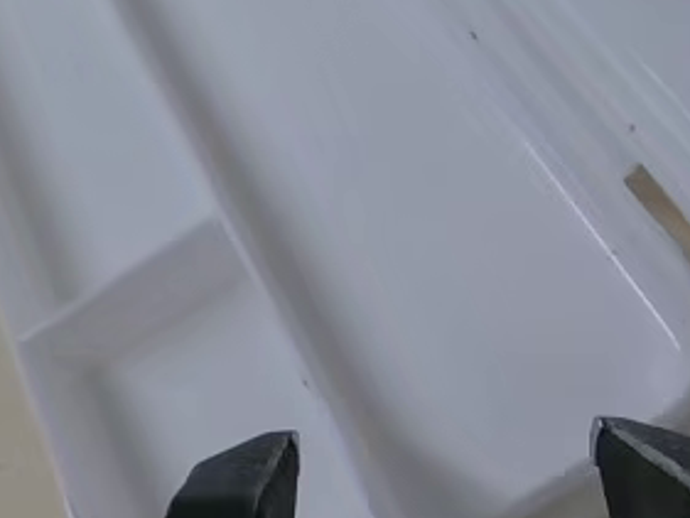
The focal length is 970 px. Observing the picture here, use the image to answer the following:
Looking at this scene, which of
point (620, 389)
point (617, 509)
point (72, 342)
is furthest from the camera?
point (72, 342)

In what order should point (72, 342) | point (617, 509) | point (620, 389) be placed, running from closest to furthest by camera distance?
point (617, 509) → point (620, 389) → point (72, 342)

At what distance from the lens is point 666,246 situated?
0.436 ft

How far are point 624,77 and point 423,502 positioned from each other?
0.072 metres

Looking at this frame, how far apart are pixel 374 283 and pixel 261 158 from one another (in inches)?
1.33

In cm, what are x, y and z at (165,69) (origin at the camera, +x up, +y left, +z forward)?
(3.5, 3.3, 18.5)

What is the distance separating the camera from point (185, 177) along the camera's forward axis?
0.172 meters

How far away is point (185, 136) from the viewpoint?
0.171 meters

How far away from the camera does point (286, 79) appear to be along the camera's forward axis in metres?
0.174

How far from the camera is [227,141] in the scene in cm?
17.3

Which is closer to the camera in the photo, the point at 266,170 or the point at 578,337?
the point at 578,337

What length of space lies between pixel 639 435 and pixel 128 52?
13.3 centimetres

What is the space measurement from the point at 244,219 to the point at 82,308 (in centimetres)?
3.0

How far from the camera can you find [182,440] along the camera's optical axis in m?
0.147

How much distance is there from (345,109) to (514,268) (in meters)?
0.044

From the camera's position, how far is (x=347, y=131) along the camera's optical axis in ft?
0.541

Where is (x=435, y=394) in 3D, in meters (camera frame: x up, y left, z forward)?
(-0.020, -0.013, 0.137)

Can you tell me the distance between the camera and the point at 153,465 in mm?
147

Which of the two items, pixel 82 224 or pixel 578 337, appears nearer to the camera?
pixel 578 337

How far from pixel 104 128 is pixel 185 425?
6.4cm

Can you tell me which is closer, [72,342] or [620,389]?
[620,389]

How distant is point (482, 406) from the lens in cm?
13.4

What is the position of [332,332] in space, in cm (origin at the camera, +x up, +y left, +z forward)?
(-1.2, 0.2, 14.8)
